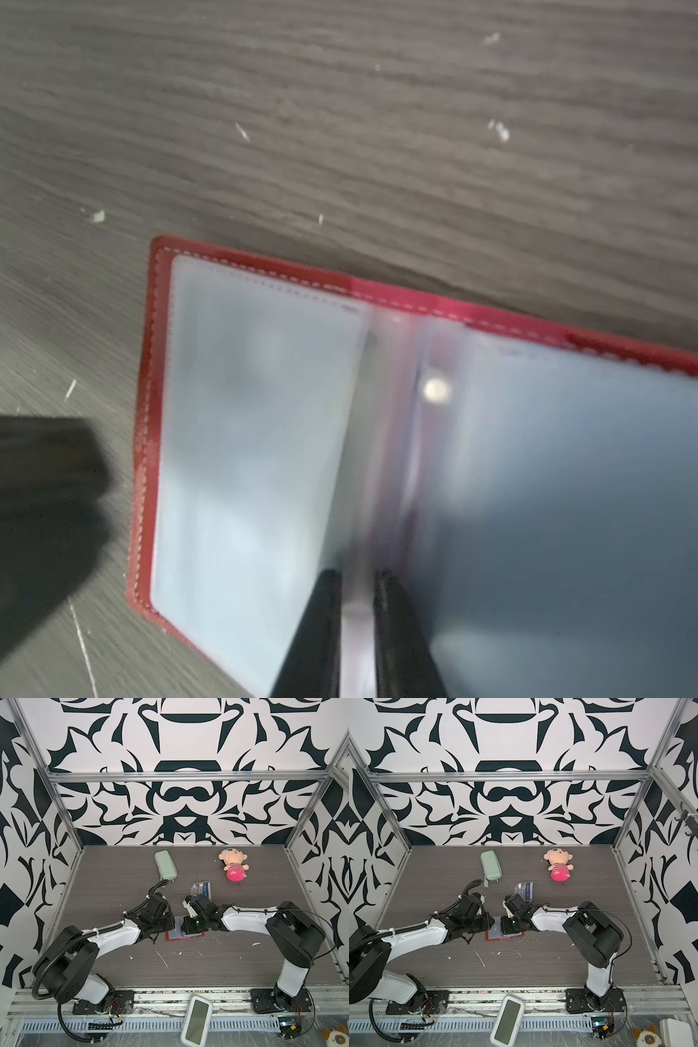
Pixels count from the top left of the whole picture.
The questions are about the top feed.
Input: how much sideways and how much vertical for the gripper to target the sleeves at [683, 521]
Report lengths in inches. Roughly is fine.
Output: right by 2 and up by 1
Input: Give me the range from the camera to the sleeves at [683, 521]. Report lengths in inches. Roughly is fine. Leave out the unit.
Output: 3
